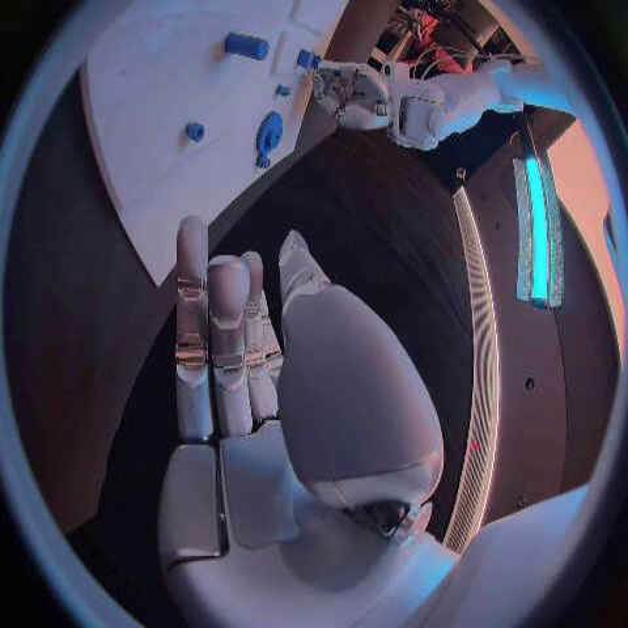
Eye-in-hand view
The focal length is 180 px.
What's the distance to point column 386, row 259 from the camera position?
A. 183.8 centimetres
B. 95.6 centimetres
B.

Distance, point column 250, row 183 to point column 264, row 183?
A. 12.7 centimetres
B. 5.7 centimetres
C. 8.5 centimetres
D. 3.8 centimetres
C.

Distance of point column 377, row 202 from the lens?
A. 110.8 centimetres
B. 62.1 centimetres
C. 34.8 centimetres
A.

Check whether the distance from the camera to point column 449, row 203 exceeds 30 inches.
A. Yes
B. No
A.

